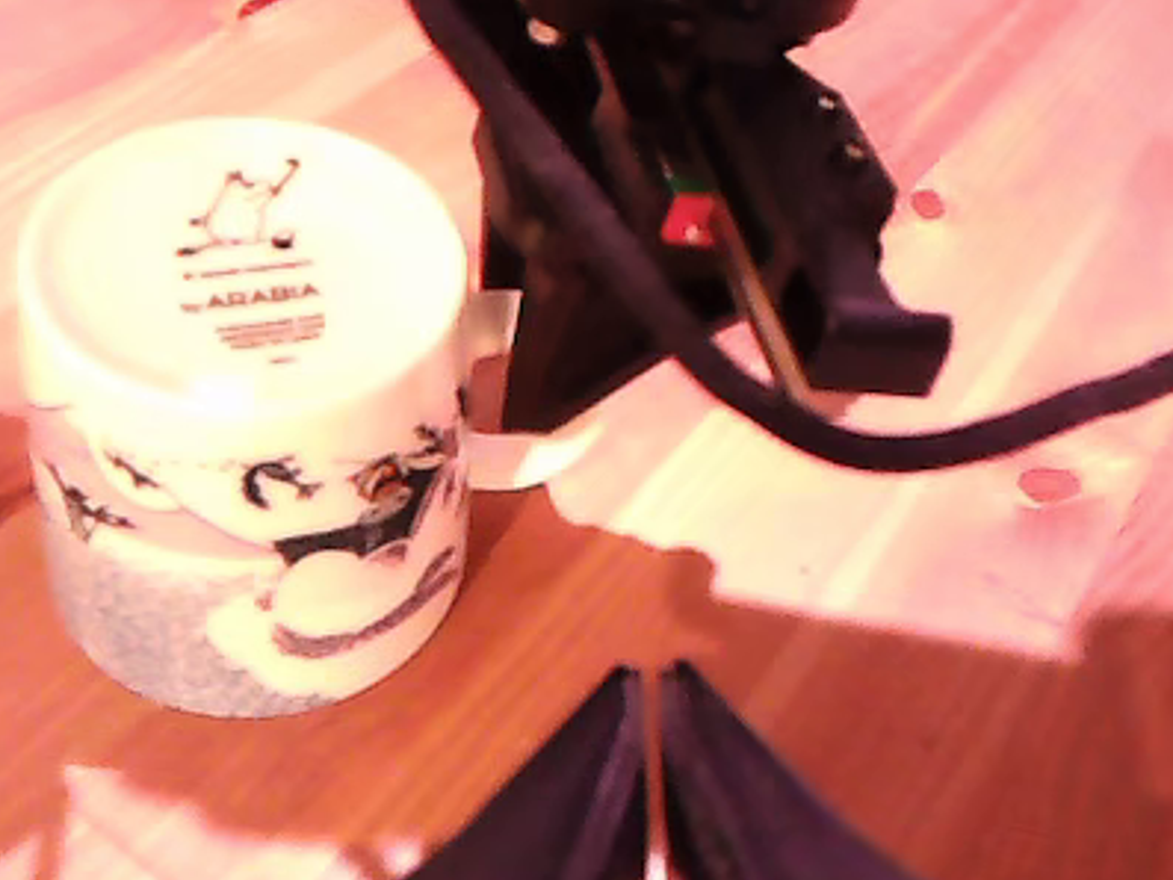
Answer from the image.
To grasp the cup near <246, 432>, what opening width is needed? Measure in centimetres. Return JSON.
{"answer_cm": 8.4}

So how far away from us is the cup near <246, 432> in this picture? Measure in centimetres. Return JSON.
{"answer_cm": 19.8}

